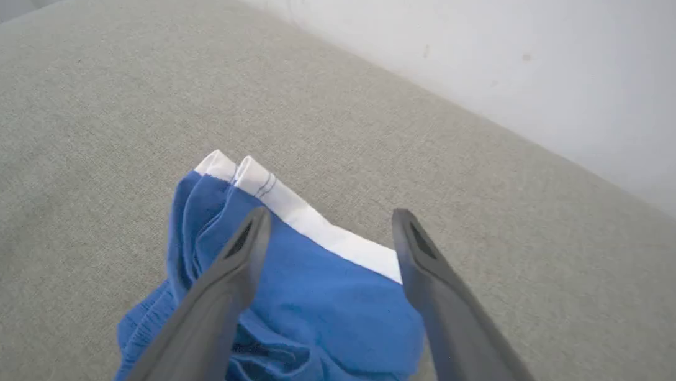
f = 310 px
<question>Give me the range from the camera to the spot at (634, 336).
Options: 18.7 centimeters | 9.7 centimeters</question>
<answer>18.7 centimeters</answer>
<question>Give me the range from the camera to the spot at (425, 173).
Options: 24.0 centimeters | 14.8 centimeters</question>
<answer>24.0 centimeters</answer>
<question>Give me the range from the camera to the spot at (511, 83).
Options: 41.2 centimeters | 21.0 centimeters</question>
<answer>41.2 centimeters</answer>
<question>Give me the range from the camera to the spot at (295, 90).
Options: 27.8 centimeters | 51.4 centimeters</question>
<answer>27.8 centimeters</answer>
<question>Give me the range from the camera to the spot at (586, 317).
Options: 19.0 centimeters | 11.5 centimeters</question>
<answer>19.0 centimeters</answer>
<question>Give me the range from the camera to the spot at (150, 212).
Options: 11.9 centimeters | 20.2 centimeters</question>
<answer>20.2 centimeters</answer>
